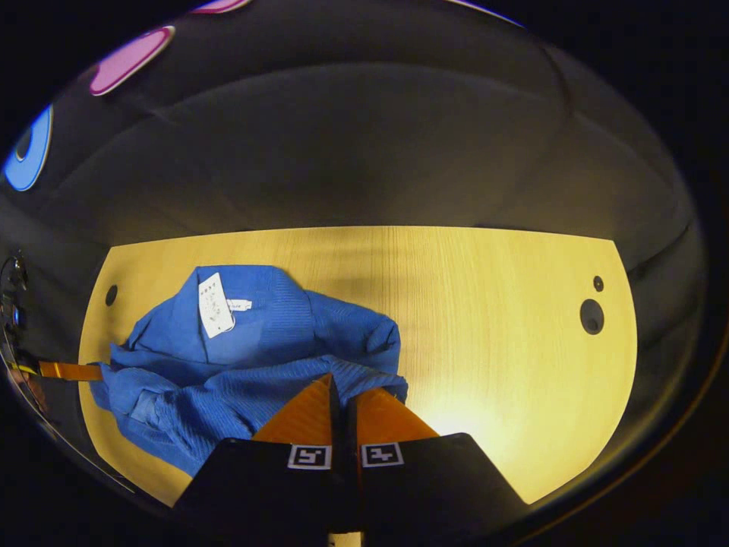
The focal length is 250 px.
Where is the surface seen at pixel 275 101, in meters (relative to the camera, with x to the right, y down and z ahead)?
(-0.062, -0.150, 0.131)

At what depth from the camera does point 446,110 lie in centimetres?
13.7

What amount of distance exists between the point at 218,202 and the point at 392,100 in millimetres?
247

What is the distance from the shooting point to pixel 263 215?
29.6 centimetres

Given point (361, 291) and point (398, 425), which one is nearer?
point (398, 425)

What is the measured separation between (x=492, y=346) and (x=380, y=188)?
0.746 ft

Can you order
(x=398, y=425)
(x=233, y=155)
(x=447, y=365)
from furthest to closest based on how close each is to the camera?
(x=447, y=365) → (x=233, y=155) → (x=398, y=425)

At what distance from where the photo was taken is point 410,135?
6.66 inches

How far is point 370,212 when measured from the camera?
288 millimetres

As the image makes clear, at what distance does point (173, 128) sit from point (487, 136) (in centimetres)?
28.0

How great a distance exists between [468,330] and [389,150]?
0.718 feet

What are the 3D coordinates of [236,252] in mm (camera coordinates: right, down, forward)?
(-189, -37, 324)

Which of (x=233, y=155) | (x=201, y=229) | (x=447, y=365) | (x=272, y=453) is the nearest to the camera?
(x=272, y=453)

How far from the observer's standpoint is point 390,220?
30.6 cm

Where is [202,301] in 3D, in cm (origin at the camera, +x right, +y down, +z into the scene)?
(-22.7, 4.4, 28.5)

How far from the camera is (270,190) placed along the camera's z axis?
24.5 cm

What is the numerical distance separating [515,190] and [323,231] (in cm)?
25.6

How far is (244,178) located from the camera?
0.219 meters

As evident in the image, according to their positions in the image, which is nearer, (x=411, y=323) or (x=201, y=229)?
(x=411, y=323)

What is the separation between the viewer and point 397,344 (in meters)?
0.224

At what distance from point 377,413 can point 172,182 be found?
0.327 metres

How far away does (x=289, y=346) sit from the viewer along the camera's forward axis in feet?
0.791

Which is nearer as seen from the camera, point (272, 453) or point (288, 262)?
point (272, 453)
